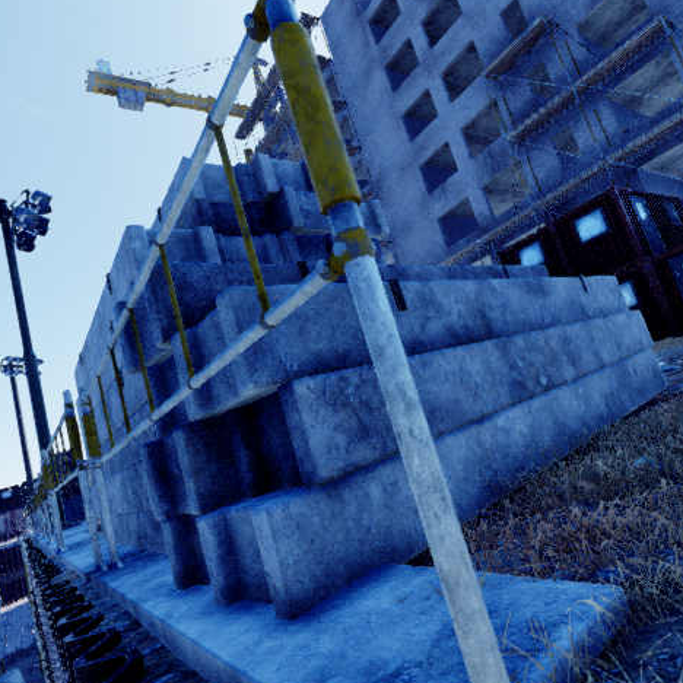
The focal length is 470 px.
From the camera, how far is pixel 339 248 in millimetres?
731

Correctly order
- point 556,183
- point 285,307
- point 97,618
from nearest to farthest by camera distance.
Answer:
1. point 285,307
2. point 97,618
3. point 556,183

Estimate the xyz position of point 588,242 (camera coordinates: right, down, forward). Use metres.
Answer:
(8.46, -3.37, 15.19)

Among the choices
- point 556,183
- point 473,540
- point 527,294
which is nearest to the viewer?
point 473,540

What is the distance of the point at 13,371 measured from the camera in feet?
110

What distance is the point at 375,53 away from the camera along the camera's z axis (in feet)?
109

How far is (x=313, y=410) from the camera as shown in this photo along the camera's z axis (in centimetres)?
169

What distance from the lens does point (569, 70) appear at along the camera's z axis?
2232 cm

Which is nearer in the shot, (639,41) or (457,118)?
(639,41)

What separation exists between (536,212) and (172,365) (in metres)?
25.9

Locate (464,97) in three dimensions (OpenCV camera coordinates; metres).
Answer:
(7.58, -14.95, 27.64)

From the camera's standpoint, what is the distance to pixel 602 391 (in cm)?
319

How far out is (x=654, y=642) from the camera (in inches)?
33.8

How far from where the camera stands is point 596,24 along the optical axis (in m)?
22.8

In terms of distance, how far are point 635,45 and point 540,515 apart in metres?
25.2

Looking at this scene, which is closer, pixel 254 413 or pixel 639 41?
pixel 254 413

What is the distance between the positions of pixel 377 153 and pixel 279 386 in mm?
36017

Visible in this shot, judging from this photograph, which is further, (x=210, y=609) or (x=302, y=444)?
(x=210, y=609)

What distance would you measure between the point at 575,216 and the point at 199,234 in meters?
15.4

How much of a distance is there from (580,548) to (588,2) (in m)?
28.4

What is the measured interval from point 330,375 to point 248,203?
285 centimetres

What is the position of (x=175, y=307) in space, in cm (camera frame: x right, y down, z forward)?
(-54, -11, 158)

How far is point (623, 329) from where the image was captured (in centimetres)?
387
